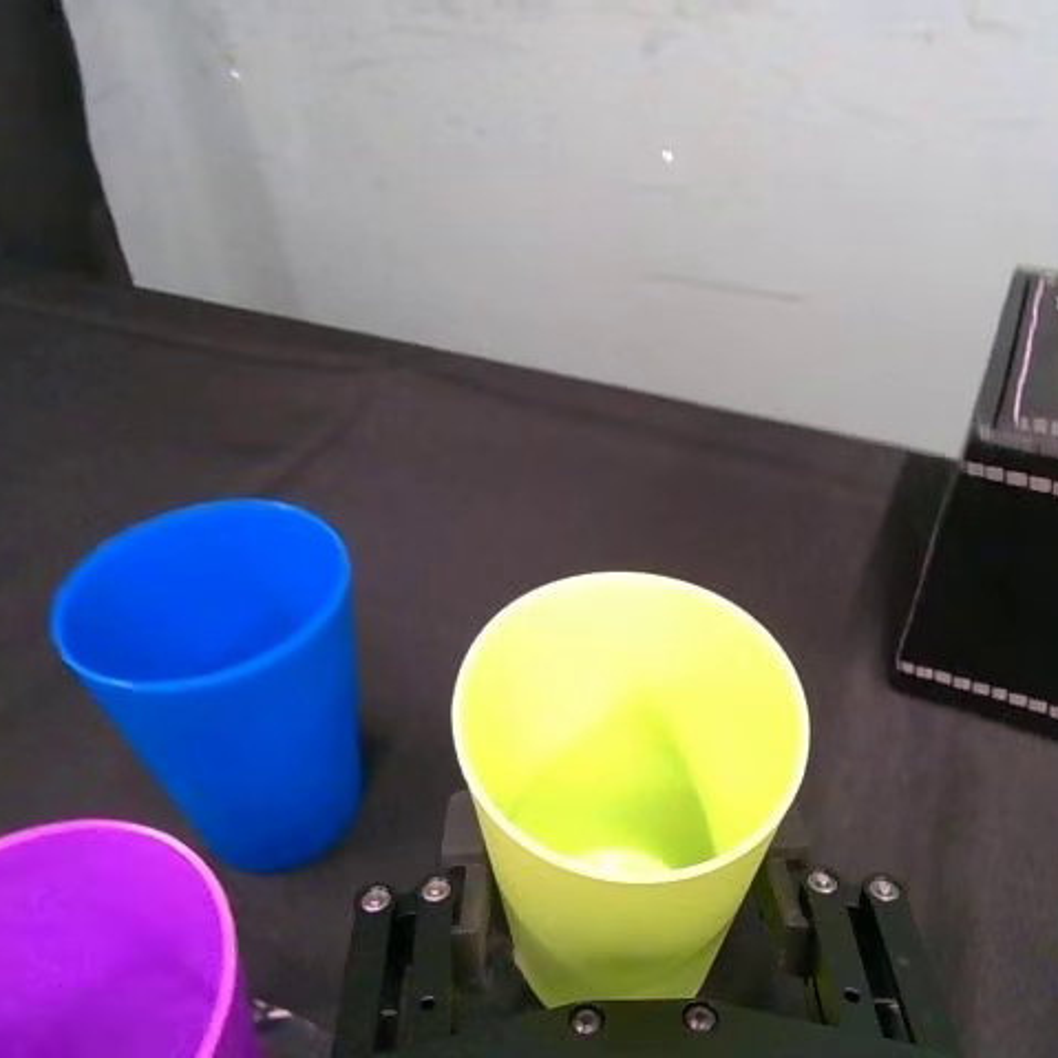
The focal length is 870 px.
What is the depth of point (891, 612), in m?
0.306
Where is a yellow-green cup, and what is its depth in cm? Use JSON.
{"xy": [632, 727], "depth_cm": 17.5}
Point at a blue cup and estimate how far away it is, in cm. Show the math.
Location: (206, 626)
Edges: (142, 523), (359, 800)
Size in pixels = √((359 − 142)² + (800 − 523)²) = 352 px
Real size ≈ 9.1 cm
Distance from the camera = focal length × real size ÷ size in pixels = 870 × 9.1 ÷ 352 = 22.5 cm
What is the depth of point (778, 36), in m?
0.546
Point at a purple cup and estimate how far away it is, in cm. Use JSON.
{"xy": [67, 937], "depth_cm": 15.6}
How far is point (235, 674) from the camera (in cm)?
17.4
